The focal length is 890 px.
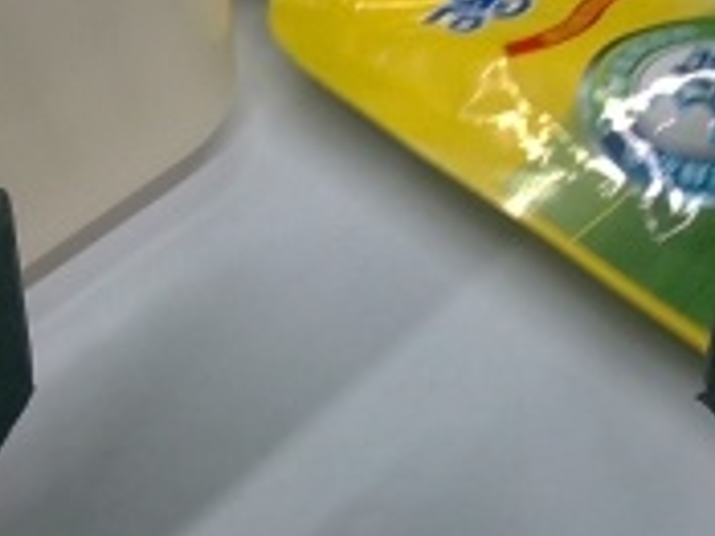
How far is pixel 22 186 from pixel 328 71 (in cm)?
6.2

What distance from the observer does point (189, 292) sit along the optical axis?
15.7cm

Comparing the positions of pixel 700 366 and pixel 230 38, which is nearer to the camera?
pixel 700 366

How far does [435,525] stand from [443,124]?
71 mm

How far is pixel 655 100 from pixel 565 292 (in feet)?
0.117

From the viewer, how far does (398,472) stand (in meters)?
0.135

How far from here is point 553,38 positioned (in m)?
0.167

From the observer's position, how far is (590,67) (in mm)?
159

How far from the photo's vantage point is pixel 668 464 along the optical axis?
0.437 ft

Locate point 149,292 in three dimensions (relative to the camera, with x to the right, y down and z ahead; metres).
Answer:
(-0.037, 0.004, 0.157)

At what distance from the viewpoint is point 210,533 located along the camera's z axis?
13.1cm

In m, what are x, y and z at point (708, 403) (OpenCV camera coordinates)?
(0.038, 0.015, 0.099)

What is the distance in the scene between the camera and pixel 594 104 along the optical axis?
0.155 metres

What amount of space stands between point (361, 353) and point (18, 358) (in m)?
0.064

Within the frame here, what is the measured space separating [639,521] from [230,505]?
0.060m

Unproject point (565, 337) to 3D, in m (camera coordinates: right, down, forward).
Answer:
(0.034, 0.011, 0.147)

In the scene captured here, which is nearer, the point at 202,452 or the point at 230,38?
the point at 202,452

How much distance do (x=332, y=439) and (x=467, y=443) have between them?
21mm

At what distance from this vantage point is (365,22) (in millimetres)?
181

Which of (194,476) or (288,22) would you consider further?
(288,22)

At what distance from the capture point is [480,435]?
0.138 meters
